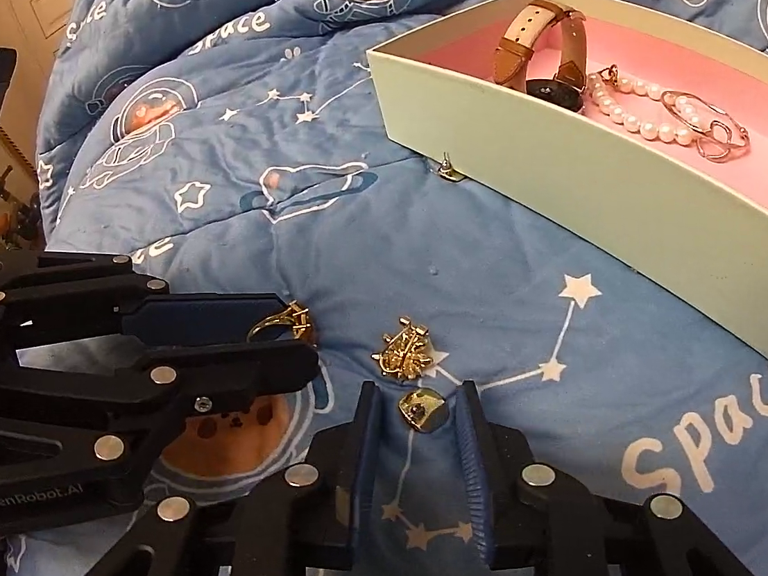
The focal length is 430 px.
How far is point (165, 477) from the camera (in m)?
0.108
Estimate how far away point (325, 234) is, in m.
0.167
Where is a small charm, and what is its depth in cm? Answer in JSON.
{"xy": [407, 354], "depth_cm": 13.0}
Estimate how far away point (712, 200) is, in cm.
9.5
